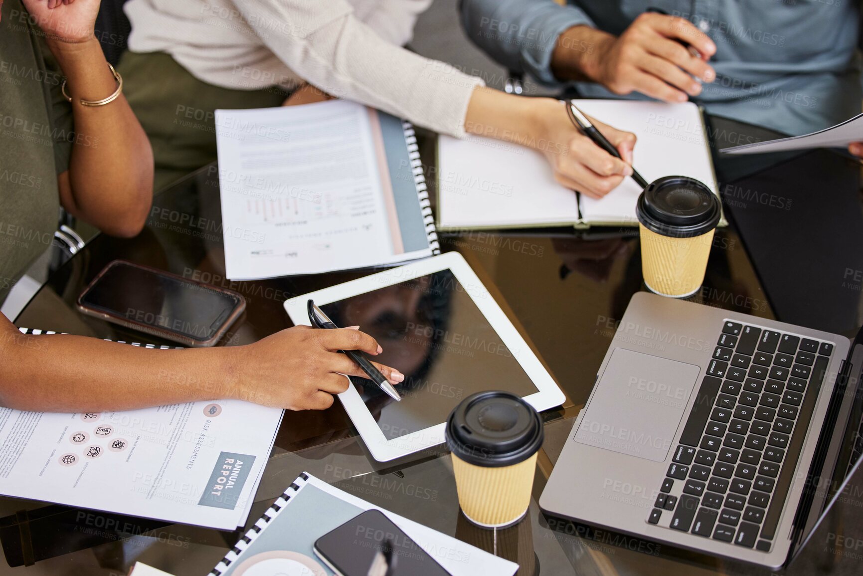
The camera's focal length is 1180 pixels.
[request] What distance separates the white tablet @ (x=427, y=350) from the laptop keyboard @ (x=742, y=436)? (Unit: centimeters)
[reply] 30.7 cm.
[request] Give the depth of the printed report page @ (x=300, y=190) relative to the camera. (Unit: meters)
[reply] 1.302 m.
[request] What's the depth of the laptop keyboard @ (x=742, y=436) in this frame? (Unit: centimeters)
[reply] 105.0 cm.
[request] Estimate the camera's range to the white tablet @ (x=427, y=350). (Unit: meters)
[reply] 1.148 m.
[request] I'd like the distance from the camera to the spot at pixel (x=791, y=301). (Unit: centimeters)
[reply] 116.4 cm.
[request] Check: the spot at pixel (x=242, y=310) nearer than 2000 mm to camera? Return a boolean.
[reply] True
